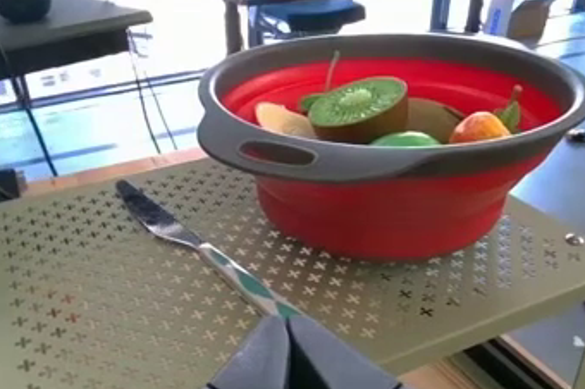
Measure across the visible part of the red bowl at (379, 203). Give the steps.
True size ≈ 14.8 cm
Edges: (203, 148), (551, 148)
Apparent size = 551 − 203 = 348 px
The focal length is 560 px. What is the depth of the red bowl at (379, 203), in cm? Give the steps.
Distance from the camera = focal length × true size / apparent size = 560 × 14.8 / 348 = 23.8 cm
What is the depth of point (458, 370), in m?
0.430
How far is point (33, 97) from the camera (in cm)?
353.2
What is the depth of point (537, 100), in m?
0.307
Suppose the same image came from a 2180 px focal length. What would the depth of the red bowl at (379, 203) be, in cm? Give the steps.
Distance from the camera = focal length × true size / apparent size = 2180 × 14.8 / 348 = 92.7 cm
